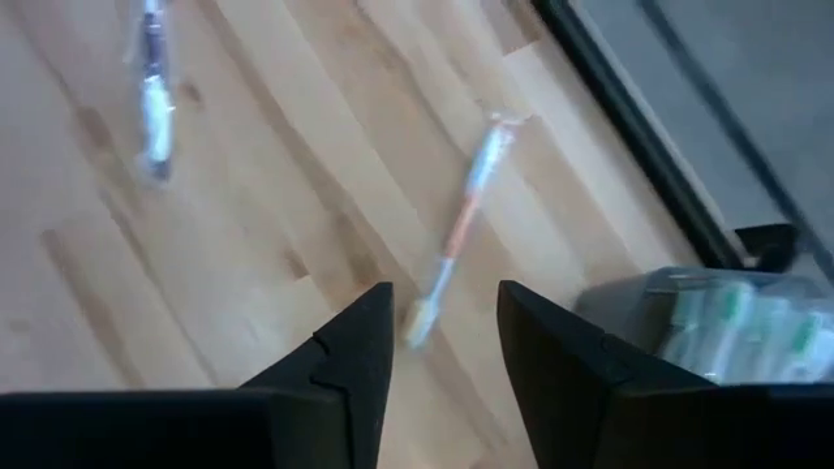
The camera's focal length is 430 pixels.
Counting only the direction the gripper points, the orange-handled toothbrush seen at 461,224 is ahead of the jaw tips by 198 millimetres.
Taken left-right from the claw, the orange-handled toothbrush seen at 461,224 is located 23 millimetres to the right.
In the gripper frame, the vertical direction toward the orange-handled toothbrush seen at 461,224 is down.
